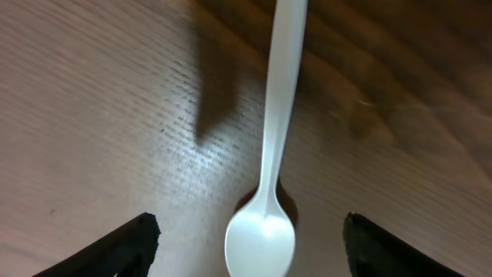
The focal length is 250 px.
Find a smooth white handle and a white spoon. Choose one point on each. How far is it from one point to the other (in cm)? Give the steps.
Smooth white handle: at (289, 21), depth ~ 9.3 cm
White spoon: at (260, 235), depth ~ 13.1 cm
Gap across the image ~ 9.5 cm
Depth gap = 13.1 - 9.3 = 3.8 cm
Straight-line distance = sqrt(gap across the image**2 + depth gap**2) = sqrt(9.5**2 + 3.8**2) = 10.2 cm
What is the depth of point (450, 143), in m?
0.109
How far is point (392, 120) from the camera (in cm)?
10.7
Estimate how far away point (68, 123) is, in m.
0.121
